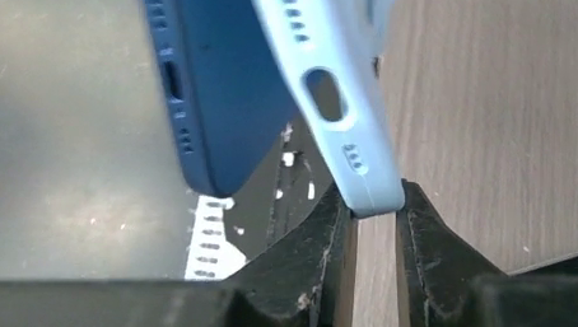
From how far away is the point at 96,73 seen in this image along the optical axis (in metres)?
0.548

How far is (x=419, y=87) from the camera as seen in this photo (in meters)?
0.436

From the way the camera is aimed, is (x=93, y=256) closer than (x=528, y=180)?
No

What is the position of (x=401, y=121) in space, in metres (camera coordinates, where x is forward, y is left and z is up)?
(0.437, -0.091, 0.034)

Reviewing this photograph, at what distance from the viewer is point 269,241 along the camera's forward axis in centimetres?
45.5

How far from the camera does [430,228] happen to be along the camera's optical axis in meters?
0.102

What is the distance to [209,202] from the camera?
0.480 meters

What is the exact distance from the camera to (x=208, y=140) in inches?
4.69

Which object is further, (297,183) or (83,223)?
(83,223)

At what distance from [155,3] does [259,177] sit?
0.370 meters

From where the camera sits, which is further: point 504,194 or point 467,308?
point 504,194

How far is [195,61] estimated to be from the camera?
0.108 m

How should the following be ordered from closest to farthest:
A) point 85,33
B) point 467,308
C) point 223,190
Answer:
point 467,308 → point 223,190 → point 85,33

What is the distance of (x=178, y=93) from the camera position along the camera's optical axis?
112 mm

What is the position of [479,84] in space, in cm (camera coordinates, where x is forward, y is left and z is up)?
(41.9, -15.1, 6.3)

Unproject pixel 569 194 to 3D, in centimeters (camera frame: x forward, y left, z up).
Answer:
(37.9, -20.6, -2.3)

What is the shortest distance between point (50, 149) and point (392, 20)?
333 millimetres

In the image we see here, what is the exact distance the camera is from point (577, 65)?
0.393 m

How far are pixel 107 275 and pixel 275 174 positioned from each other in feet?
0.545

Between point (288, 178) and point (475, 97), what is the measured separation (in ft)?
0.543

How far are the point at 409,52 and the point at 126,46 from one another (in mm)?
268

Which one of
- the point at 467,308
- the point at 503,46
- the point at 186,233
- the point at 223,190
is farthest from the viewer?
the point at 186,233

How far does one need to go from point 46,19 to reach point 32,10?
0.022 metres
